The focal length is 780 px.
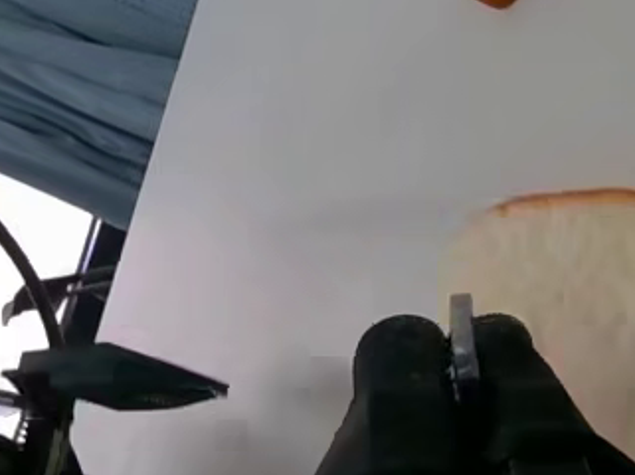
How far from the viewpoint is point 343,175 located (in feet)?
0.927

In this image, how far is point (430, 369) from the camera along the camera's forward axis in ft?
0.271

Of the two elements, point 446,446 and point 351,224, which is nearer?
point 446,446

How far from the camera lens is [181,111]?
58.2cm

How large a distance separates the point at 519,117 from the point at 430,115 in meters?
0.045

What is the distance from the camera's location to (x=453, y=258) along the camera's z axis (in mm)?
183

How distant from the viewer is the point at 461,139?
21.9 cm

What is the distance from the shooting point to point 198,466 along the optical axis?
1.074ft

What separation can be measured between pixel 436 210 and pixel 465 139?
2.1cm

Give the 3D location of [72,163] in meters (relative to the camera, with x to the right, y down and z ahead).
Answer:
(-0.408, -0.122, 1.345)

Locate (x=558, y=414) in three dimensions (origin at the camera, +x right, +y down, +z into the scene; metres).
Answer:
(0.023, 0.017, 0.071)

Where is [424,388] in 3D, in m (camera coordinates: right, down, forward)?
(0.011, 0.015, 0.078)

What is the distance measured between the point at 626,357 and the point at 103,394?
147mm

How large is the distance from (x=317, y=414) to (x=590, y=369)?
5.04 inches

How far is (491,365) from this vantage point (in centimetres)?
8.3

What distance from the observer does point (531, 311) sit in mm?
151

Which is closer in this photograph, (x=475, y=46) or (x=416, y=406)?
(x=416, y=406)

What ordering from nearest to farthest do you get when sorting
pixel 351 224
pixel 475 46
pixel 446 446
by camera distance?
pixel 446 446 < pixel 475 46 < pixel 351 224

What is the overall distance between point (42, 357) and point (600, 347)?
162mm

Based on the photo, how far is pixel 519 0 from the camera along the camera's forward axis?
21.4 cm

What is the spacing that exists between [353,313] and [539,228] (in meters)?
0.097

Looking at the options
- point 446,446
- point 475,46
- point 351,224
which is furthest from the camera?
point 351,224
